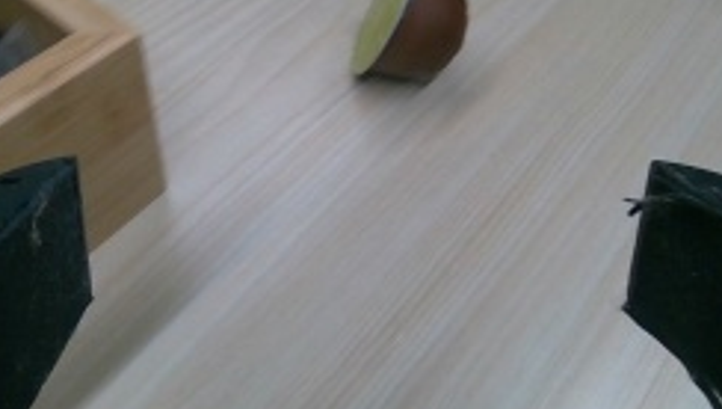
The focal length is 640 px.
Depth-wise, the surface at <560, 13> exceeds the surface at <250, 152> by 2.8 inches.
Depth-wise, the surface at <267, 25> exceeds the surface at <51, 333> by 7.6 inches.
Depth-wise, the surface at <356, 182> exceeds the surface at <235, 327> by 1.4 inches.
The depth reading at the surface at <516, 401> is 7.9 inches.
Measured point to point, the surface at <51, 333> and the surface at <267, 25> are 8.5 inches apart.
